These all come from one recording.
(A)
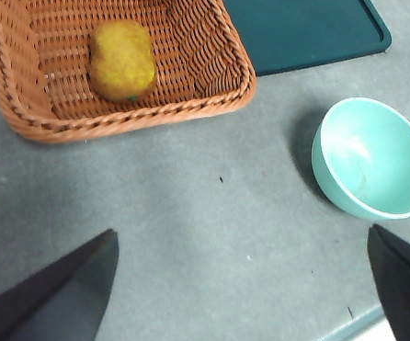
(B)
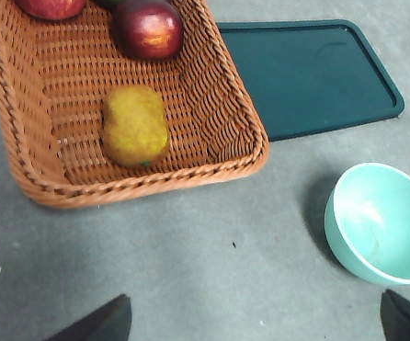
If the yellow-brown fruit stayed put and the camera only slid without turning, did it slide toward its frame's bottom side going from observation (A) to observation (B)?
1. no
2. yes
1
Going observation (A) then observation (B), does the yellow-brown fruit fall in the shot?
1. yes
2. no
1
